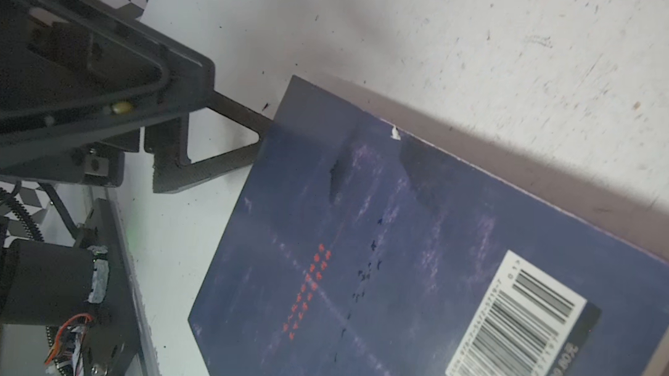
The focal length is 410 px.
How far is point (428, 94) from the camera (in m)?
0.174
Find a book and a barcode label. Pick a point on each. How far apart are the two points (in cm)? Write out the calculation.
Book: at (435, 336), depth ≈ 12.5 cm
Barcode label: at (529, 310), depth ≈ 10.8 cm
Difference across the image ≈ 2.6 cm
Depth difference = 12.5 - 10.8 = 1.7 cm
Total distance = sqrt(difference across the image^2 + depth difference^2) = sqrt(2.6^2 + 1.7^2) = 3.1 cm
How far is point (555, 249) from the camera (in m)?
0.107
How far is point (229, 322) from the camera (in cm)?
20.4
